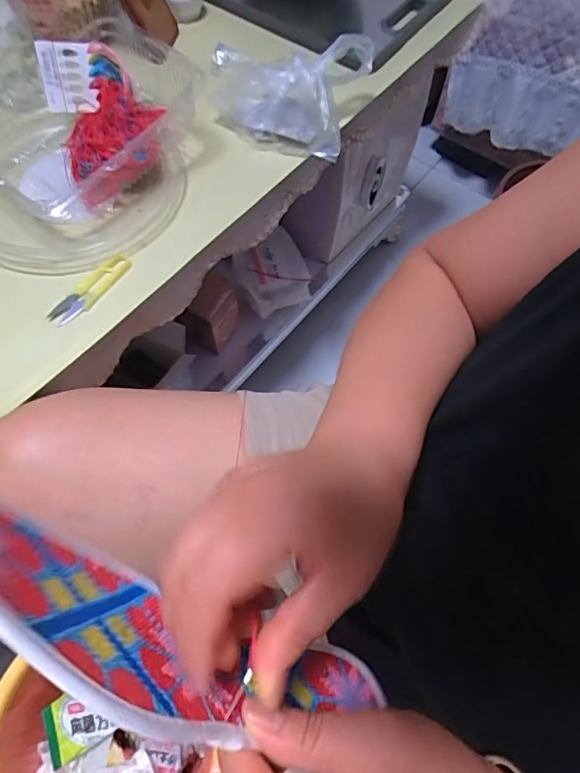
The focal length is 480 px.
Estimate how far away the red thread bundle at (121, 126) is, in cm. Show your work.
Opposite edges: (120, 63), (86, 207)
Actual size ≈ 15.6 cm
Size in the image = √((120 - 86)² + (207 - 63)²) = 148 px
Distance from the camera = focal length · actual size / size in the image = 480 · 15.6 / 148 = 50.6 cm
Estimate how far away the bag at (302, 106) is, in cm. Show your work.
Opposite edges: (211, 69), (372, 69)
Actual size ≈ 18.2 cm
Size in the image = 372 - 211 = 161 px
Distance from the camera = focal length · actual size / size in the image = 480 · 18.2 / 161 = 54.3 cm
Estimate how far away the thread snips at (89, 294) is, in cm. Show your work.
Opposite edges: (56, 323), (127, 257)
Actual size ≈ 9.3 cm
Size in the image = √((127 - 56)² + (323 - 257)²) = 97 px
Distance from the camera = focal length · actual size / size in the image = 480 · 9.3 / 97 = 46.0 cm
